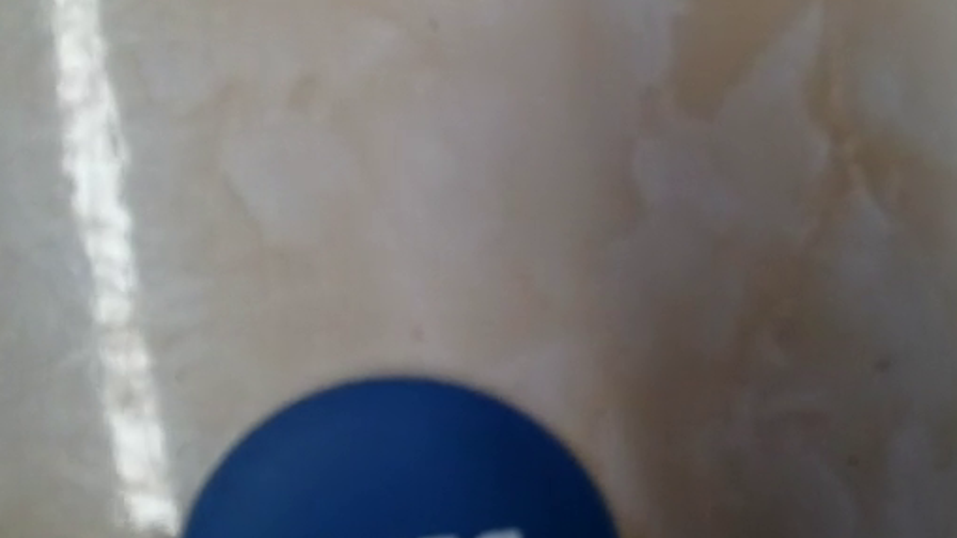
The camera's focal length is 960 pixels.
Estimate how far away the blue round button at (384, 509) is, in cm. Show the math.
Physical size ≈ 4.5 cm
Opposite edges: (192, 509), (608, 509)
Apparent size = 608 - 192 = 416 px
Depth = focal length · physical size / apparent size = 960 · 4.5 / 416 = 10.4 cm
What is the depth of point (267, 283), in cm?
10.0
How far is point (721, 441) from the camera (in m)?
0.104
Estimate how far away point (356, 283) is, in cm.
10.1
